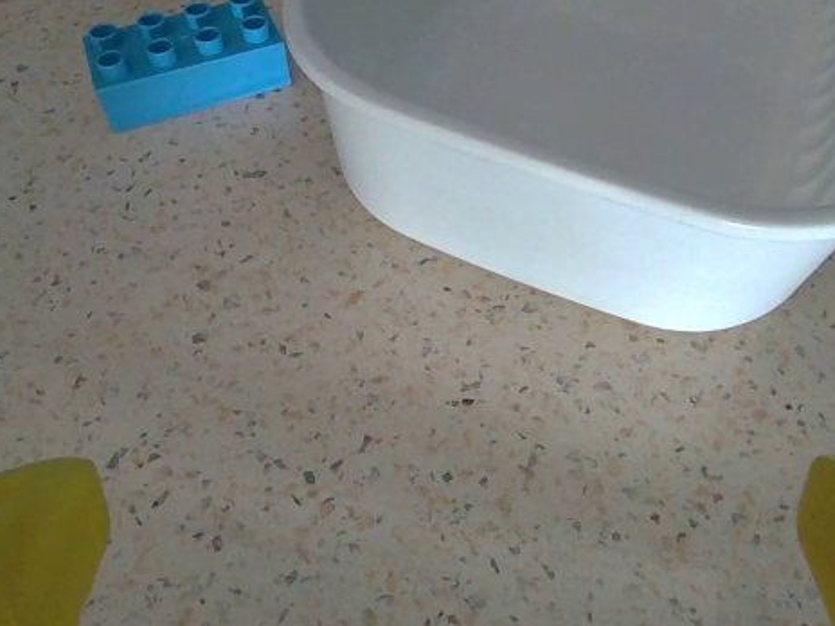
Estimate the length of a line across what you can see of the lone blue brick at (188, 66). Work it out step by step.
Physical span ≈ 3.7 cm
Endpoints: (175, 12), (200, 110)
Span in the image = √((200 − 175)² + (110 − 12)²) = 101 px
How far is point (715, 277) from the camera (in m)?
0.16
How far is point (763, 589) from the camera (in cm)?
15.6
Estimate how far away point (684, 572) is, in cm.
15.8
